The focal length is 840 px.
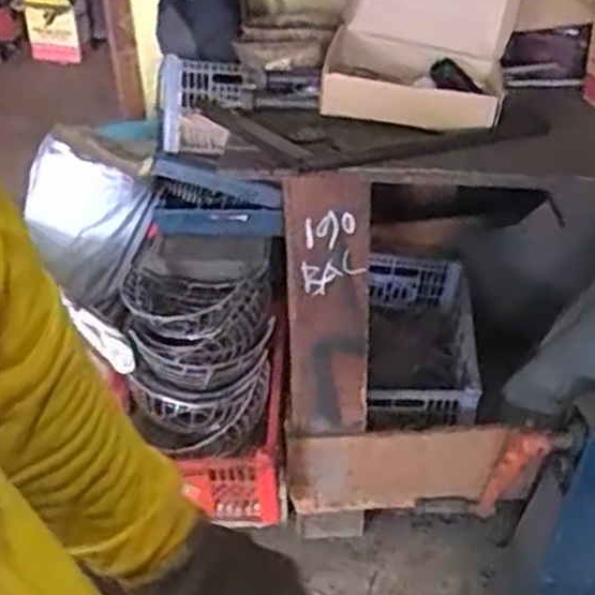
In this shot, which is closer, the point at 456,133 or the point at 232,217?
the point at 456,133

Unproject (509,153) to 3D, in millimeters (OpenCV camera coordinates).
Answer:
(303, -205, 1176)

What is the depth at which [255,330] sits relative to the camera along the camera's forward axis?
1507 millimetres

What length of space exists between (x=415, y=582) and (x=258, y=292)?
592mm

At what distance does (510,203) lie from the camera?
1843 mm

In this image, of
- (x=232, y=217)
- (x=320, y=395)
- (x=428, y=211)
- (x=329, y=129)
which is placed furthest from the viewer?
(x=428, y=211)

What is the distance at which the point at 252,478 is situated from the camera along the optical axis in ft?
4.395

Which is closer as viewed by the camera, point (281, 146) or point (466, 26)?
point (281, 146)

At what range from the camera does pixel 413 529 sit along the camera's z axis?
1.595 metres

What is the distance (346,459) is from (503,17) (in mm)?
770

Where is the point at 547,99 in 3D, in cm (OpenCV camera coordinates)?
(44.2, -35.2, 145.3)

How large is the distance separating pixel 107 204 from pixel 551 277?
972 mm

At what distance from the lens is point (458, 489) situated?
1.455 metres

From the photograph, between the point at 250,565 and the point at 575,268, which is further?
the point at 575,268

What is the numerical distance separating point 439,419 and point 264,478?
1.185ft

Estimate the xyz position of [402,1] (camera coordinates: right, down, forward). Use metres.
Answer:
(0.171, -0.481, 1.355)

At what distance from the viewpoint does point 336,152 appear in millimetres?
1153

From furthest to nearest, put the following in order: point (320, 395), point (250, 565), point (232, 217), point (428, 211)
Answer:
1. point (428, 211)
2. point (232, 217)
3. point (320, 395)
4. point (250, 565)

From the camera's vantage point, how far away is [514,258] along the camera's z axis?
6.276 feet

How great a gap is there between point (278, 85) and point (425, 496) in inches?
30.07

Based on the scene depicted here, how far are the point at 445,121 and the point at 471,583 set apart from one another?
0.802 m

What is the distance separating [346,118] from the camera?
4.188 ft

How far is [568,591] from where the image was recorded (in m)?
1.348
